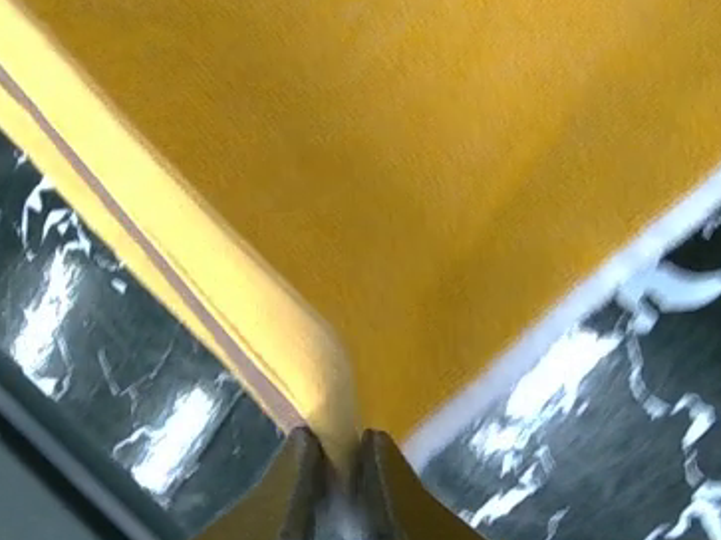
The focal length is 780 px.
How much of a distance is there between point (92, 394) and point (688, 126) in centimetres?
22.4

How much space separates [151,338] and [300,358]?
0.147 m

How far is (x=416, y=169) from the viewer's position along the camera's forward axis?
0.211 m

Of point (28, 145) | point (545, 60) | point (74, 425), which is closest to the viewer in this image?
point (545, 60)

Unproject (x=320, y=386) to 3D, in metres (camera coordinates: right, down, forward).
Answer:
(-0.007, 0.021, 0.140)

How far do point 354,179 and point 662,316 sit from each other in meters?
0.088

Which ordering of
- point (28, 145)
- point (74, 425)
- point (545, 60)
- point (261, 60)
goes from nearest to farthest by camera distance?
1. point (545, 60)
2. point (261, 60)
3. point (28, 145)
4. point (74, 425)

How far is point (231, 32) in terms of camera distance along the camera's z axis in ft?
0.729

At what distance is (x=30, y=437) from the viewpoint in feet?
1.033

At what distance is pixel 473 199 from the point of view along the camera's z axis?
206 mm

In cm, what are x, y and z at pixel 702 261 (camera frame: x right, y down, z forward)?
(8.5, -0.2, 19.4)

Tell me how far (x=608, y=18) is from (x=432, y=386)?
3.93 inches

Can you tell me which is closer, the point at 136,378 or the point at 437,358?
the point at 437,358

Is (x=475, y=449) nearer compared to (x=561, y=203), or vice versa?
(x=561, y=203)

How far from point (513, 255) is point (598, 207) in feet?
0.079

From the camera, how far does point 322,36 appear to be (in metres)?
0.216

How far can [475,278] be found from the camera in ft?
0.681

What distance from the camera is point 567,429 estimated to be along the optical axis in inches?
8.57

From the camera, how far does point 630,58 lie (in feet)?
0.619

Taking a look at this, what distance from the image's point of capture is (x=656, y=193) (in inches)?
7.45

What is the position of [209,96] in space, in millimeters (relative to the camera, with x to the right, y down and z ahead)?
(-41, -47, 217)

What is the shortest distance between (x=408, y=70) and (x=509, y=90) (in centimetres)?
2.7

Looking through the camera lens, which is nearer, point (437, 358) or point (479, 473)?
point (437, 358)
